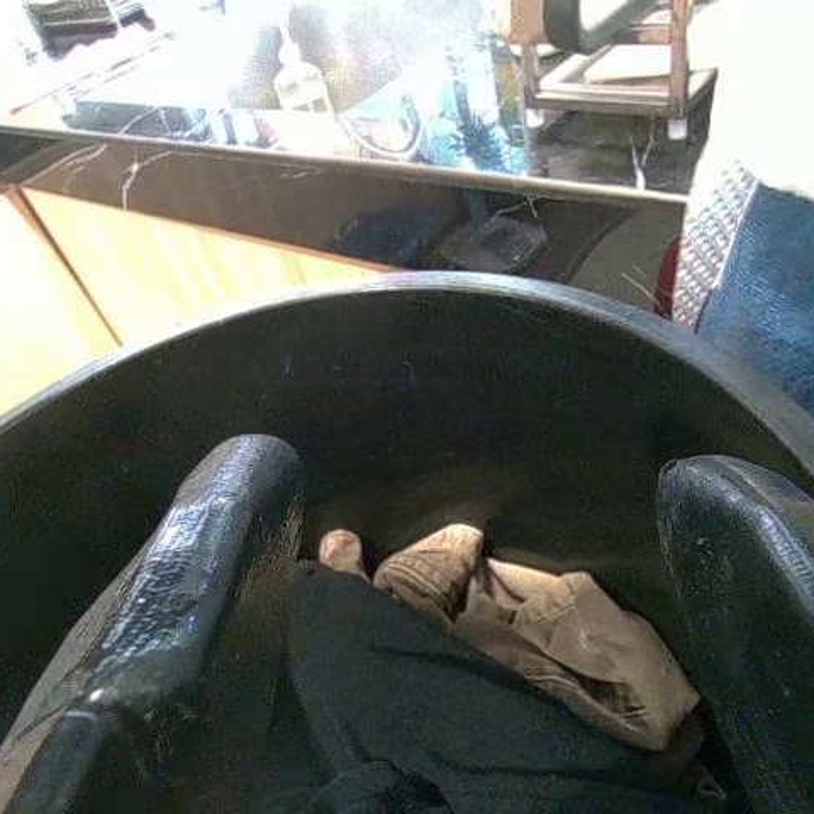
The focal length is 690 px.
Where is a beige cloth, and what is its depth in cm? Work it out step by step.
Location: (548, 626)
Opposite edges: (421, 541), (689, 713)
Size in pixels = √((689 − 421)² + (713 − 541)²) = 318 px
Actual size ≈ 13.1 cm
Depth = focal length × actual size ÷ size in pixels = 690 × 13.1 ÷ 318 = 28.4 cm
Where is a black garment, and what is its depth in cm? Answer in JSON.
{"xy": [390, 687], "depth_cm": 25.0}
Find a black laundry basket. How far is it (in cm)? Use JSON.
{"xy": [14, 512], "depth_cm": 25.0}
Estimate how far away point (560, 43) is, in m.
0.370
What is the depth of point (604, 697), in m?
0.250
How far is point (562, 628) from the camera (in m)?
0.267
